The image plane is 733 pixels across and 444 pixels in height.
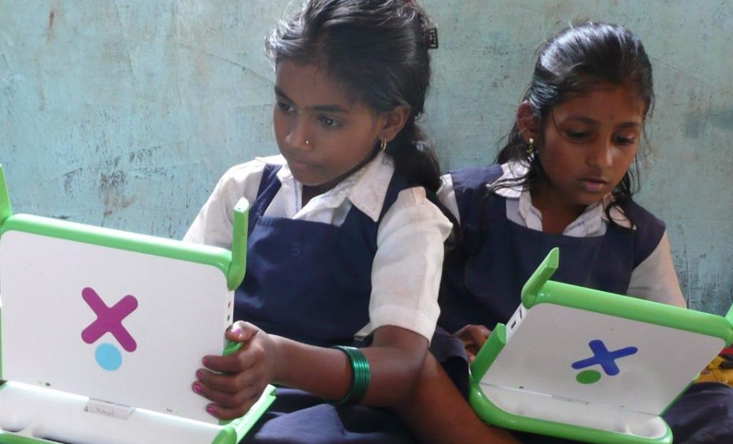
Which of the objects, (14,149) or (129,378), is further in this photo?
(14,149)

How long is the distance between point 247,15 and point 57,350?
3.44ft

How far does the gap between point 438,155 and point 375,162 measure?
467 millimetres

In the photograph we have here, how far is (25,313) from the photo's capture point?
1094mm

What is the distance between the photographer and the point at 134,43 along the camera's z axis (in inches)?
79.9

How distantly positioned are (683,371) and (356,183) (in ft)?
1.86

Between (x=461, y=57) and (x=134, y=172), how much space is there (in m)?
0.79

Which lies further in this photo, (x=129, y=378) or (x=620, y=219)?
(x=620, y=219)

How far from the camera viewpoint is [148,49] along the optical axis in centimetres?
203

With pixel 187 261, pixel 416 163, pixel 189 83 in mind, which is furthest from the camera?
pixel 189 83

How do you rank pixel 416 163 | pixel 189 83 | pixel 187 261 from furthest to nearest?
1. pixel 189 83
2. pixel 416 163
3. pixel 187 261

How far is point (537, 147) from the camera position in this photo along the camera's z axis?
1.70 meters

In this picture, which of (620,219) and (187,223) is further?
(187,223)

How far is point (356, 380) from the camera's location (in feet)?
4.14

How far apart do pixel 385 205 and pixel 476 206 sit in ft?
0.88

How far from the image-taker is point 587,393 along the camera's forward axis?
132 centimetres

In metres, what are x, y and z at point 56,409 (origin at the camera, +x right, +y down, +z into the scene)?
(-0.39, 0.23, 1.13)

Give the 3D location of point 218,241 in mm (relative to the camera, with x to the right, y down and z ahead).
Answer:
(-260, 34, 1607)

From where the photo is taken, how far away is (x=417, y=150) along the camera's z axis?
62.2 inches

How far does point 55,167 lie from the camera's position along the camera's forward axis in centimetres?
216

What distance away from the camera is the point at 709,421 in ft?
4.57

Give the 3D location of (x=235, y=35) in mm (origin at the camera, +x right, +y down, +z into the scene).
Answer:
(-282, -402, 1973)

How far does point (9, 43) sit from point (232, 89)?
55 cm
